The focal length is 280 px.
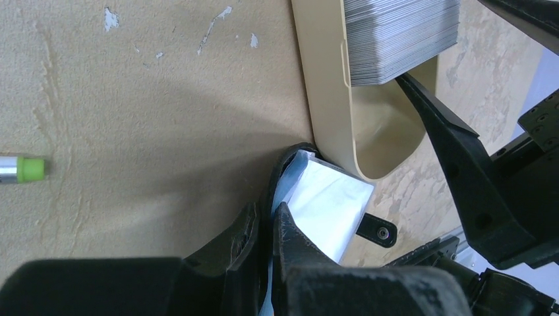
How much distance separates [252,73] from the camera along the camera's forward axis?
0.166 meters

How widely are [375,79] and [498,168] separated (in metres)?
0.082

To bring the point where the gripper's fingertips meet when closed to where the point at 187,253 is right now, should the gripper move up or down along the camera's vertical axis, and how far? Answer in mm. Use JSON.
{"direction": "down", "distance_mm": 33}

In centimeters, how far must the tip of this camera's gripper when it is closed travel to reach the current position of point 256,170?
4.7

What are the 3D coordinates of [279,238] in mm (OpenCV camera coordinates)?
(-1, 25, 92)

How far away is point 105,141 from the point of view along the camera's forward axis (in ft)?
0.426

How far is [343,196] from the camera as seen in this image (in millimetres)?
200

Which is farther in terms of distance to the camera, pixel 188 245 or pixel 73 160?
pixel 188 245

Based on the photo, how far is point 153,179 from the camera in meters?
0.149

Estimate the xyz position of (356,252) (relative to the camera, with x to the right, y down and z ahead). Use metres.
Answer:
(0.081, 0.101, 0.311)

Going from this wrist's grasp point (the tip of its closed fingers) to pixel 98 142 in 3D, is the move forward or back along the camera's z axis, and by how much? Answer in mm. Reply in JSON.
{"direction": "back", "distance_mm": 20}

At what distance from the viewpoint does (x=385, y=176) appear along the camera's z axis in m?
0.208

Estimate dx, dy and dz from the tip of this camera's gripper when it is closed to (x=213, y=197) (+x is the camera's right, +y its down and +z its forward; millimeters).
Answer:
(-36, -2, 27)

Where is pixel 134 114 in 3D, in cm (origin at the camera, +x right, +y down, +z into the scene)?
(-7.1, -2.2, 13.4)

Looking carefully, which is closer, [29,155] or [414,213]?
[29,155]

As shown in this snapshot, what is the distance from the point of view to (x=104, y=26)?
0.117m

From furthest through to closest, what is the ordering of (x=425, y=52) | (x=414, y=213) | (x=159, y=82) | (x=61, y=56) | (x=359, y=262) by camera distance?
(x=414, y=213)
(x=359, y=262)
(x=425, y=52)
(x=159, y=82)
(x=61, y=56)

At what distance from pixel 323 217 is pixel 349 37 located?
116 mm

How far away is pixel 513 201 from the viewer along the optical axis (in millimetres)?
124

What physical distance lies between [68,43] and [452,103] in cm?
37.6

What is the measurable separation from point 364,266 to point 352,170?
7.64 inches

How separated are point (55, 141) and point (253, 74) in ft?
0.334

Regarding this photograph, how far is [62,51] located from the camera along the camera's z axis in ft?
0.365

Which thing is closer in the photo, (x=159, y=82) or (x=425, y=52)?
(x=159, y=82)

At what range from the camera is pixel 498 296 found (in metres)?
0.363

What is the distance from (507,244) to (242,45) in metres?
0.157

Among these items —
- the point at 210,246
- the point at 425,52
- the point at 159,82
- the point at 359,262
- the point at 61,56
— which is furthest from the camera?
the point at 359,262
